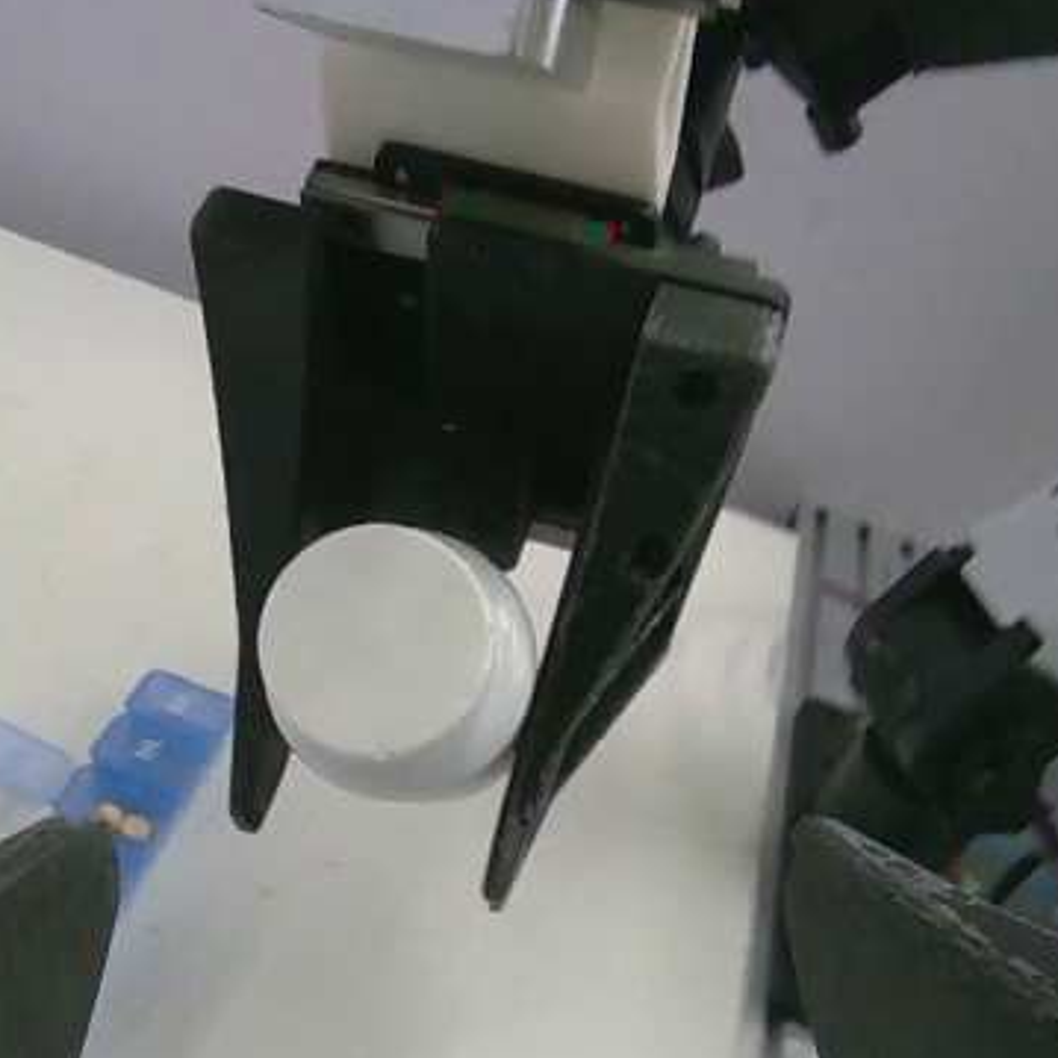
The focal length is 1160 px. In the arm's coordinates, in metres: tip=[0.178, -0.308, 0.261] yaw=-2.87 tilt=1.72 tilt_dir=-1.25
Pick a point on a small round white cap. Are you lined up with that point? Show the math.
Small round white cap: pixel (399, 661)
Where the gripper would land, going straight down: below the image
Gap right in the image ≈ -0.006 m
Gap up in the image ≈ 0.045 m
Image right, in the arm's axes = (cos(yaw), sin(yaw)) = (cos(-2.87), sin(-2.87)) = (-0.963, -0.268)
Image up, in the arm's axes = (-sin(yaw), cos(yaw)) = (0.268, -0.963)
Move = gap right * image right + gap up * image up = -0.006 * (-0.963, -0.268) + 0.045 * (0.268, -0.963) = (0.018, -0.042) m
Goal = tip + move = (0.178, -0.308) + (0.018, -0.042) = (0.196, -0.350) m
Distance to move = sqrt(0.018^2 + (-0.042)^2) = 0.046 m
Lined up (within 0.02 m)? 0.046 >= 0.02, so no
